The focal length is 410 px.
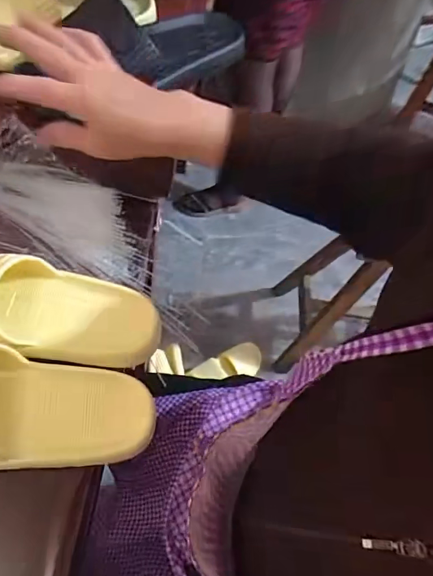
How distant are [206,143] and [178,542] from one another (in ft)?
1.447

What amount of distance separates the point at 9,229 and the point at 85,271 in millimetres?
103

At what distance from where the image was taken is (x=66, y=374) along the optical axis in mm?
347

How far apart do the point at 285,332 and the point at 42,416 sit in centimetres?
108.6

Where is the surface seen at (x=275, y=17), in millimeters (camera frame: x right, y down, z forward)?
(110, -616, 1104)

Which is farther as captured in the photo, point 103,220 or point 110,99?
point 103,220

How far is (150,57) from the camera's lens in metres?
0.455

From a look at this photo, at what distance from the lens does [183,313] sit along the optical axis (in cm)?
131.8

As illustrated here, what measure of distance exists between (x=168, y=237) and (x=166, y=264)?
0.107m

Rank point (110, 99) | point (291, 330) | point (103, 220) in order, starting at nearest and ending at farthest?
1. point (110, 99)
2. point (103, 220)
3. point (291, 330)

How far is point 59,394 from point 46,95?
25.3 cm

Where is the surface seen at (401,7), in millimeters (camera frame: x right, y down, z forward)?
(516, -822, 1509)

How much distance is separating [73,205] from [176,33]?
0.785 feet

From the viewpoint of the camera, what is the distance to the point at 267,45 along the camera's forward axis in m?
1.164

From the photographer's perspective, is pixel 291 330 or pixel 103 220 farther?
pixel 291 330

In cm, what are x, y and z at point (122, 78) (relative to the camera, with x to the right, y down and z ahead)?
(-8.8, -17.7, 37.4)

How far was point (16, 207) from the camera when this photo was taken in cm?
45.7

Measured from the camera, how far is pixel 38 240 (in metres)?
0.442

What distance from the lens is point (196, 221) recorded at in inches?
59.09

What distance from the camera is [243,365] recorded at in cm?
123.8

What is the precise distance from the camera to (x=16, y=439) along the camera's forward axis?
301mm

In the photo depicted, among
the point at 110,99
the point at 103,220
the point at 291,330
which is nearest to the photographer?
the point at 110,99
